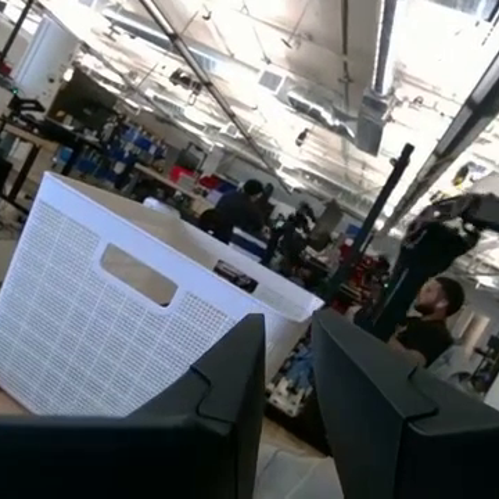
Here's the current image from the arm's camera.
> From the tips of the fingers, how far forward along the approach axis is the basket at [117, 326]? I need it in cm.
Roughly 27.6 cm
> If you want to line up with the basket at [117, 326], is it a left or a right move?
Left
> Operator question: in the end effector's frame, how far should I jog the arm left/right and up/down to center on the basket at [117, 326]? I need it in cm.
12.9 cm left; 15.3 cm down
